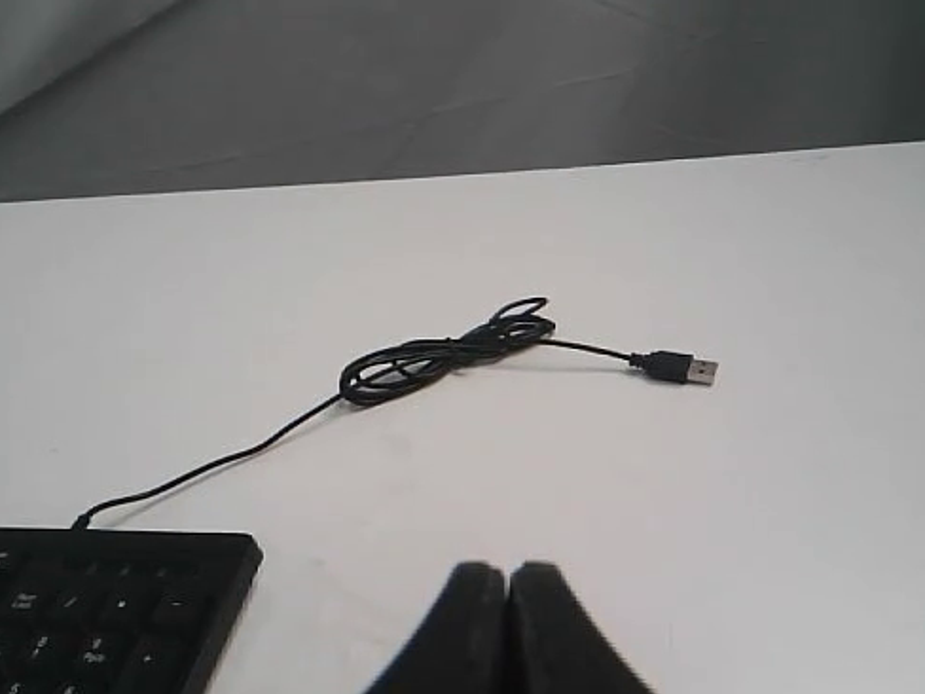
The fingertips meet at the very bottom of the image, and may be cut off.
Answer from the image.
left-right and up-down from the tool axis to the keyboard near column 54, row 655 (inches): left: 5.7 and down: 4.3
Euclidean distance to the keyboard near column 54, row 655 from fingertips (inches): 9.8
